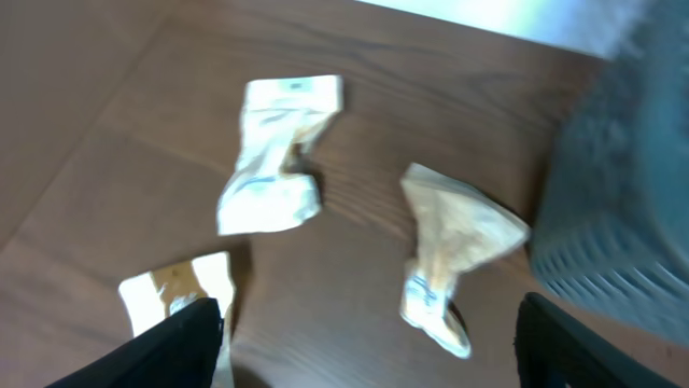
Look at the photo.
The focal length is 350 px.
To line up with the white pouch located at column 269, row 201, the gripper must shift left.
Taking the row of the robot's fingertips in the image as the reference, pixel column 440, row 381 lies below it.
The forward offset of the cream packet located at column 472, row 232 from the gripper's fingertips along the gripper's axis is 10 inches.
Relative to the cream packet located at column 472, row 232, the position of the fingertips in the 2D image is lower.
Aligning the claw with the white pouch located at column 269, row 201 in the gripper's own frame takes 4 inches to the left and 5 inches down.
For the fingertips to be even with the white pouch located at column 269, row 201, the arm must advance 12 inches.
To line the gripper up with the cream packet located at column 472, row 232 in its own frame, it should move 6 inches to the right and 5 inches down.
